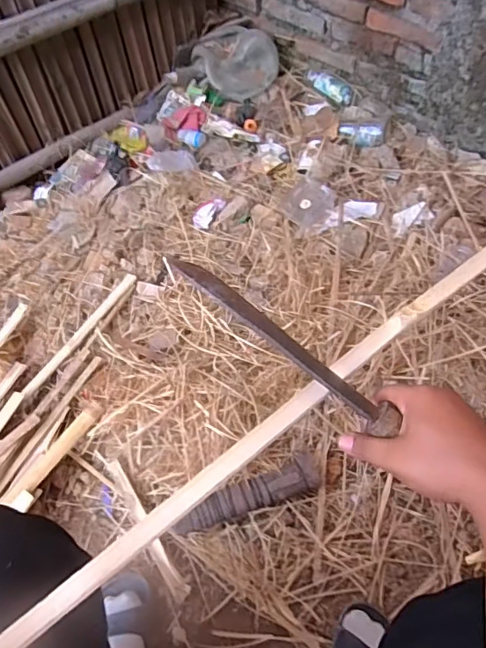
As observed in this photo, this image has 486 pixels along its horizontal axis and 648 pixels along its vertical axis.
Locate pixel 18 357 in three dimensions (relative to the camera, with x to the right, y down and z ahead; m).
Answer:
(-0.441, 0.067, 1.001)

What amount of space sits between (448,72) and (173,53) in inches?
29.50

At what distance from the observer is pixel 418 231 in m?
1.07

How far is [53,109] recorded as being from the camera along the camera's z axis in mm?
1304

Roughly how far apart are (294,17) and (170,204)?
0.68 metres

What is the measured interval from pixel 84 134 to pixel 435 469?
1.30 m

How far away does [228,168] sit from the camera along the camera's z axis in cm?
127.8

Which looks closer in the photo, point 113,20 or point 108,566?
point 108,566

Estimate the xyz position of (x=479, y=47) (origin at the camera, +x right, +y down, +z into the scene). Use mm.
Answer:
(512, -600, 1105)

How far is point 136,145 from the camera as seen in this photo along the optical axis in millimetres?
1340

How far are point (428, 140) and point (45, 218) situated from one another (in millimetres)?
965

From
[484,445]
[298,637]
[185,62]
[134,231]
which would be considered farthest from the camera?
[185,62]

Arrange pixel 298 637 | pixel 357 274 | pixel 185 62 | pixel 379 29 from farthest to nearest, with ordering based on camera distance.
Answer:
1. pixel 185 62
2. pixel 379 29
3. pixel 357 274
4. pixel 298 637

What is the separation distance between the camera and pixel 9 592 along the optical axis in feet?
1.32

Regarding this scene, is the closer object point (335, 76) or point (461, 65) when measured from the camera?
point (461, 65)

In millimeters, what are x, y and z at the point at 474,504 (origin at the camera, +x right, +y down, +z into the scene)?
(160, 124, 352)

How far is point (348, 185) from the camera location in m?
1.21

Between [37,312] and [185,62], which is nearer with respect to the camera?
[37,312]

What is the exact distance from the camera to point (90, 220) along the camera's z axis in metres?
1.22

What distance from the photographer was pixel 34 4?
1150 millimetres

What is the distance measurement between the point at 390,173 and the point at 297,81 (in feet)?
1.47

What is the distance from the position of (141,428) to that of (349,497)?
14.03 inches

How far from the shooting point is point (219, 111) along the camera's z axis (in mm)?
1404
